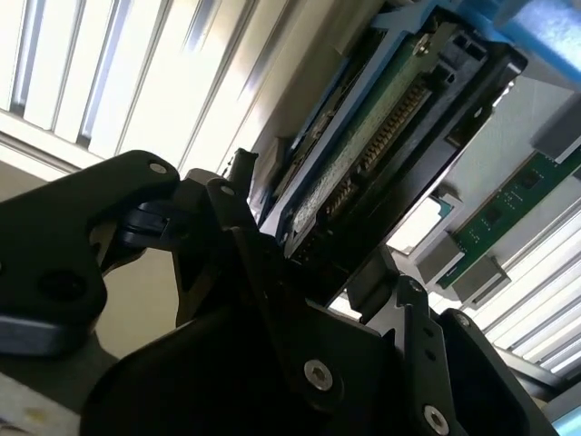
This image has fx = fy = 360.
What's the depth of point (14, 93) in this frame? 8.6 in
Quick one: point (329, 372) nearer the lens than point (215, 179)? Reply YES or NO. YES
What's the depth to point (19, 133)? 9.1 in
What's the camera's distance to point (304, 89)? 8.3 in
